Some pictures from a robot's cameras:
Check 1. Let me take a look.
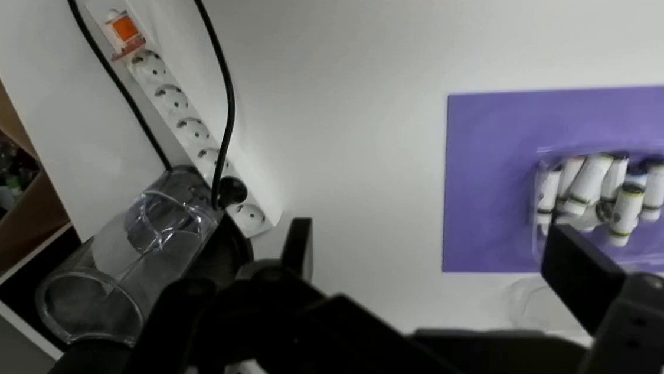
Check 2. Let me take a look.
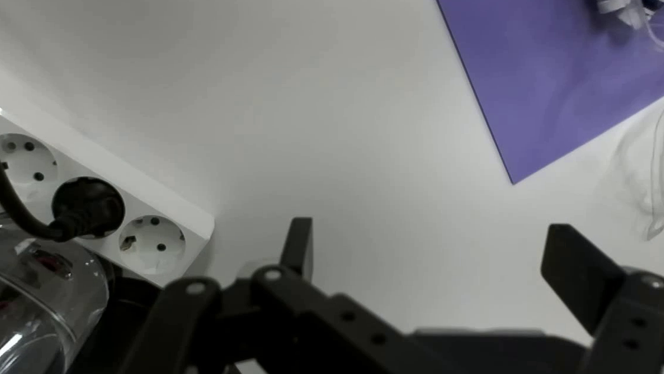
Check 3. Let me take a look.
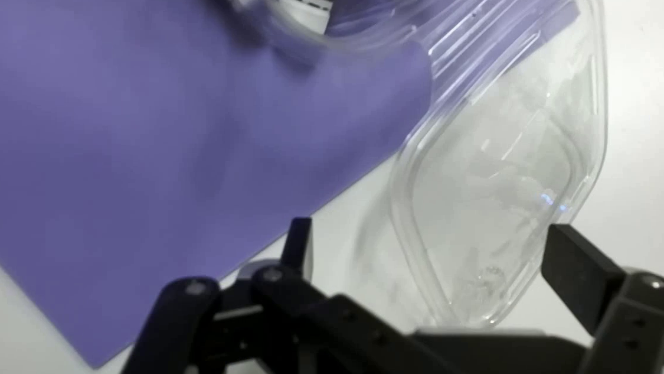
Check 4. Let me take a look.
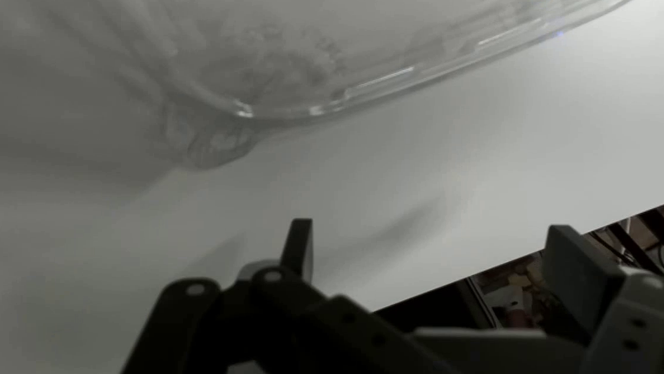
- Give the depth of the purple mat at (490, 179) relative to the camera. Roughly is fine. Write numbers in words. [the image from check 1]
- Fifty-four centimetres.
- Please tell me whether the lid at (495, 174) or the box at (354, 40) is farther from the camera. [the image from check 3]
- The lid.
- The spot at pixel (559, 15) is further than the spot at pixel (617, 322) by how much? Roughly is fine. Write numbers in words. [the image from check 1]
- Thirty-six centimetres.
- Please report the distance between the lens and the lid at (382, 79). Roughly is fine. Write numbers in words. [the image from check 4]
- Sixteen centimetres.
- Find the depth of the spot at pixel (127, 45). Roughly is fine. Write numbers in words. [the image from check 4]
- Twelve centimetres.
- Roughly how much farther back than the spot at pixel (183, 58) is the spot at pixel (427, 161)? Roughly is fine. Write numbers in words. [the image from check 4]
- Seven centimetres.
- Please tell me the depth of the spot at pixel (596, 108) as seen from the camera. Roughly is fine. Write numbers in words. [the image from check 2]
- Thirty-five centimetres.
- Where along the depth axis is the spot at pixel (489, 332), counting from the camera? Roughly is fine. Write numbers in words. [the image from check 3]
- Ten centimetres.
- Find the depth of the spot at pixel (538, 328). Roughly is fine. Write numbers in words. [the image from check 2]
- Forty-one centimetres.
